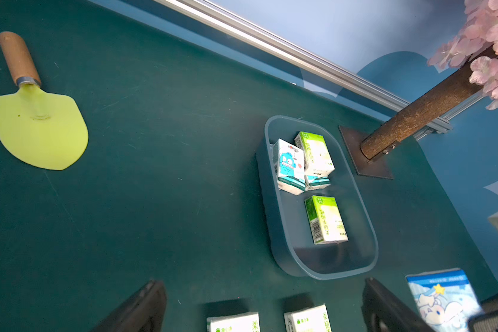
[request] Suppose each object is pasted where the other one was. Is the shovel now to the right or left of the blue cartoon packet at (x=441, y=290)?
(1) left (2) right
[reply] (2)
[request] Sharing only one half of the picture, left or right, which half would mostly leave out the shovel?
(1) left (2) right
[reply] (2)
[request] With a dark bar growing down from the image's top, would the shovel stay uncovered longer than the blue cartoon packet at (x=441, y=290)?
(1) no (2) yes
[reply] (1)
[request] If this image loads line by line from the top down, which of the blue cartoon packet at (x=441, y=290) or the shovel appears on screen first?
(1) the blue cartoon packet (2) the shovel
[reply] (2)
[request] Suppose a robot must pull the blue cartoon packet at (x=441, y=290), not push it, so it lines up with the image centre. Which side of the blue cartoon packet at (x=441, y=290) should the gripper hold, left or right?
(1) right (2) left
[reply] (2)
